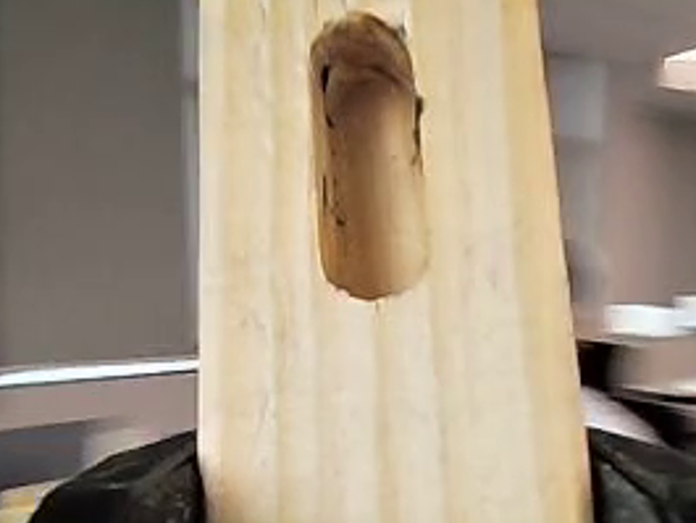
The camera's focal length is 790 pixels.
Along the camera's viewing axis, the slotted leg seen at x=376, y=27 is 10.1 centimeters out.
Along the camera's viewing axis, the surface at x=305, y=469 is 8.1 centimeters out.
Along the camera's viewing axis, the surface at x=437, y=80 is 9.6 centimeters out.
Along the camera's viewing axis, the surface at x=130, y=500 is 7.1 centimeters out.
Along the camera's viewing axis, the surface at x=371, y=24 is 10.1 centimeters out.
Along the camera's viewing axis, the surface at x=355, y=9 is 10.1 centimeters out.
